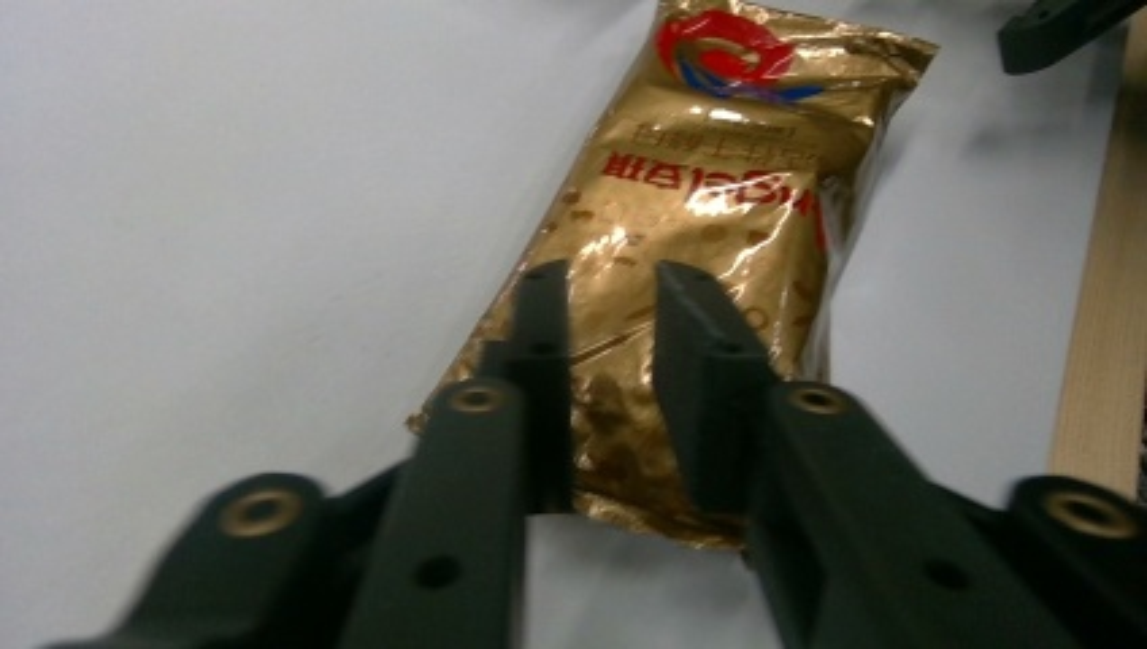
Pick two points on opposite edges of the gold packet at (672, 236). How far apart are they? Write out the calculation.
Real size ≈ 7.1 cm
Endpoints: (566, 185), (819, 309)
Apparent size = sqrt((819 - 566)^2 + (309 - 185)^2) = 282 px
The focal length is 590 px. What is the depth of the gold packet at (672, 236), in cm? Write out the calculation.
Depth = focal length * real size / apparent size = 590 * 7.1 / 282 = 14.9 cm
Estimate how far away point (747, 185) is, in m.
0.149
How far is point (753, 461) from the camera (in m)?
0.081
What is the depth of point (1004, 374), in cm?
16.5
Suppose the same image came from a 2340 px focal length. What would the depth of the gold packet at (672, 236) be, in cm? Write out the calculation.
Depth = focal length * real size / apparent size = 2340 * 7.1 / 282 = 58.9 cm
